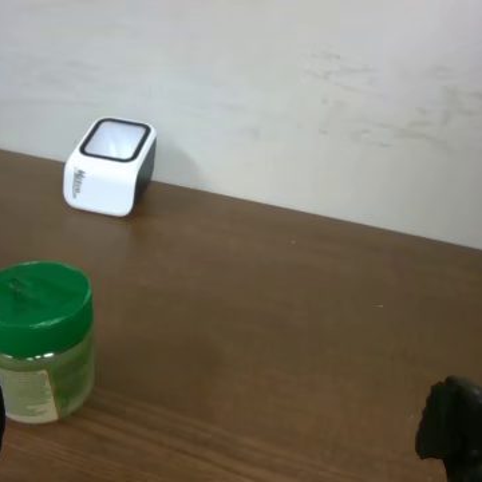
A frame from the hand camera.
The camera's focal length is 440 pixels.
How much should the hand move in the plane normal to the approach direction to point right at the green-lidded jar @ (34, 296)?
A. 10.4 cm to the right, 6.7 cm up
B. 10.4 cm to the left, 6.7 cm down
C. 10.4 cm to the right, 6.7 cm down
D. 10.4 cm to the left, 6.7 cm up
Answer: B. 10.4 cm to the left, 6.7 cm down
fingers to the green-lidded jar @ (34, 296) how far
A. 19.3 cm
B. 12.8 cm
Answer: A. 19.3 cm
